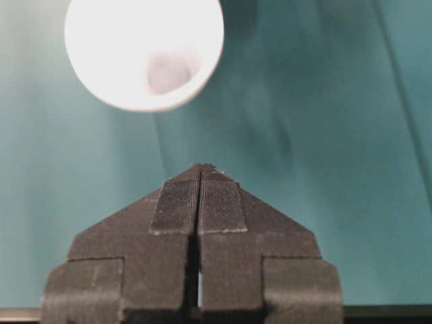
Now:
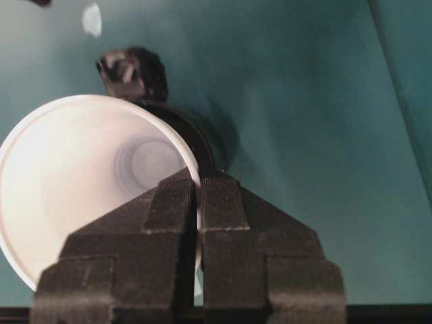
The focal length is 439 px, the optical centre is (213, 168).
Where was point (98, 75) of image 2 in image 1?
out of view
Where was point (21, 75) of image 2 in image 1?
out of view
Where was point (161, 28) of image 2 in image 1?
out of view
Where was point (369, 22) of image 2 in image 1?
out of view
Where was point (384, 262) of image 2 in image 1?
[339, 43]
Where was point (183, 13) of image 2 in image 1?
out of view
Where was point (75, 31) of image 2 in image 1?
out of view
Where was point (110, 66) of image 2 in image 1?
out of view
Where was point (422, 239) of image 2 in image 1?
[373, 24]
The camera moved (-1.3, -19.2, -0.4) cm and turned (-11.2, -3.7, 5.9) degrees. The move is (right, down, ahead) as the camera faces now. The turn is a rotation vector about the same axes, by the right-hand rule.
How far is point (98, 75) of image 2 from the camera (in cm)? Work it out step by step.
Match in image 1: out of view, so can't triangulate
Depth by eye ≈ 26.1 cm
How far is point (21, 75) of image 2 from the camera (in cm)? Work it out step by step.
Match in image 1: out of view, so can't triangulate
Depth by eye ≈ 26.8 cm
